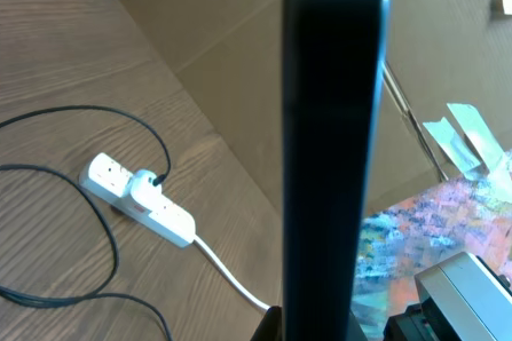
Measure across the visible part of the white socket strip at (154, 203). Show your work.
Actual size ≈ 20.1 cm
Edge pixels: (89, 162), (195, 228)
Size in the image = √((195 − 89)² + (228 − 162)²) = 125 px
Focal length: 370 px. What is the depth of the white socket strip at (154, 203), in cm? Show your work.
Distance = focal length × actual size ÷ size in the image = 370 × 20.1 ÷ 125 = 59.5 cm
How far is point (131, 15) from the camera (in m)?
0.866
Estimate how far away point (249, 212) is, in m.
0.924
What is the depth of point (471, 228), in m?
1.067
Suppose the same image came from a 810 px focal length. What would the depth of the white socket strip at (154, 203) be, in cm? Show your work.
Distance = focal length × actual size ÷ size in the image = 810 × 20.1 ÷ 125 = 130.2 cm
